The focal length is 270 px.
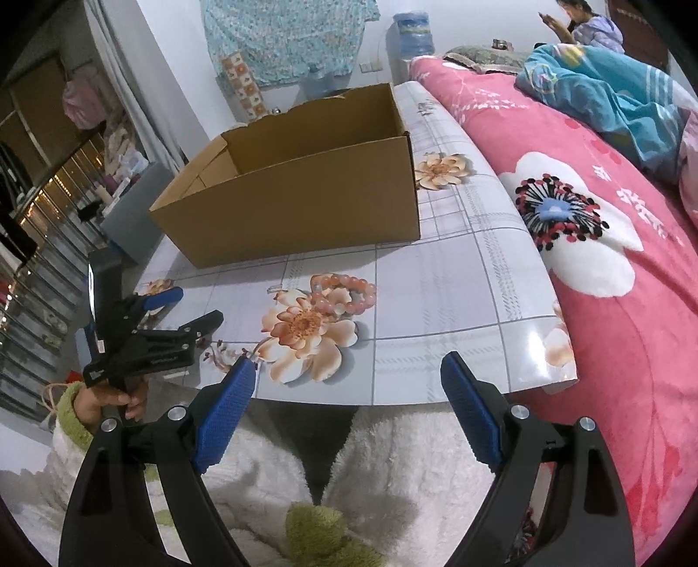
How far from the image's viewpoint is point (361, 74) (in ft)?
5.252

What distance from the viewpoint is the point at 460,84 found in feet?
1.473

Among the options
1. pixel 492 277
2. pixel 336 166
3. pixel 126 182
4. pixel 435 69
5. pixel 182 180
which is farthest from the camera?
pixel 126 182

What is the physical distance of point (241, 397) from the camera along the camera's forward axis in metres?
0.093

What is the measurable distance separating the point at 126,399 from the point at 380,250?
296mm

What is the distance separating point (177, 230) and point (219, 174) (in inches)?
6.26

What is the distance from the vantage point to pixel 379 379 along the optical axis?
20.0 cm

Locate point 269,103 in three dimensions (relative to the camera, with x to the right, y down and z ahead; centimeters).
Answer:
(-63.2, -154.3, 176.2)

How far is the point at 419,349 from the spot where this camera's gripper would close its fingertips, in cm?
9.4

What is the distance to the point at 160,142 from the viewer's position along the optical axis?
1359mm

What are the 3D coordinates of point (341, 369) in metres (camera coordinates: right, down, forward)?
(-0.003, 0.063, 0.211)

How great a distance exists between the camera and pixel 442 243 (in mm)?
257

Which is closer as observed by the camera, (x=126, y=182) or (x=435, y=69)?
(x=435, y=69)

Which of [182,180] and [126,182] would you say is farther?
[126,182]

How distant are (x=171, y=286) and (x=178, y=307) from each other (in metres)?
0.056

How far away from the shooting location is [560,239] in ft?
0.675

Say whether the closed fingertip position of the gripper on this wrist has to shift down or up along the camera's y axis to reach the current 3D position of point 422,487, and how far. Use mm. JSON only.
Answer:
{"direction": "down", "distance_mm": 118}

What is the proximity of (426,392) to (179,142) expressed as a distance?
2.177 metres

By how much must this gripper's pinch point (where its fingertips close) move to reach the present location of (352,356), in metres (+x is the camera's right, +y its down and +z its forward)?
(0.004, 0.017, 0.086)

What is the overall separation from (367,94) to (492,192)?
0.713ft

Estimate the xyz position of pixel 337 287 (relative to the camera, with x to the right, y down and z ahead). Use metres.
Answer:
(-0.008, -0.004, 0.254)

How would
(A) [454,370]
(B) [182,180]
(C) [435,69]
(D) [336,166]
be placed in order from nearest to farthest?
1. (A) [454,370]
2. (D) [336,166]
3. (B) [182,180]
4. (C) [435,69]

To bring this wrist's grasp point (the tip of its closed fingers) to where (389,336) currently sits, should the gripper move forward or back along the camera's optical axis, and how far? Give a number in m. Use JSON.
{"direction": "forward", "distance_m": 0.087}

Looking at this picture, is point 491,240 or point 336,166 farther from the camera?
point 491,240

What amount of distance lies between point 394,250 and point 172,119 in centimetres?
200.3

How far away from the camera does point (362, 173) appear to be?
194 millimetres

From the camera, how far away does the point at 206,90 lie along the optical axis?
1392 millimetres
